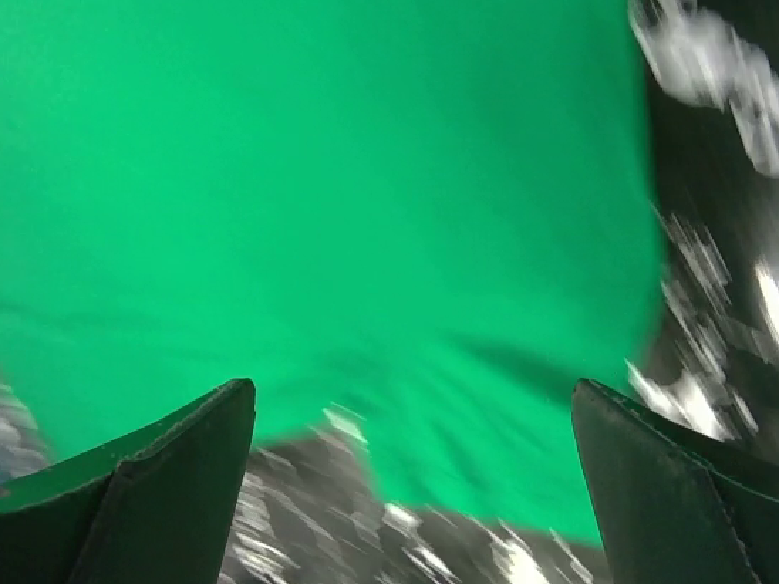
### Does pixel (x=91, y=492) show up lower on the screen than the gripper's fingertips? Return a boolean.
True

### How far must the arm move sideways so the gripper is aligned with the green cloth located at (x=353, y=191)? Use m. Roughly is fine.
left 0.03

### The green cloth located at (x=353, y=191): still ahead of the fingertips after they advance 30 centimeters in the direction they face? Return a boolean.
False

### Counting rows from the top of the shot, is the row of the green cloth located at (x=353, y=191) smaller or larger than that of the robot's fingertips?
Smaller

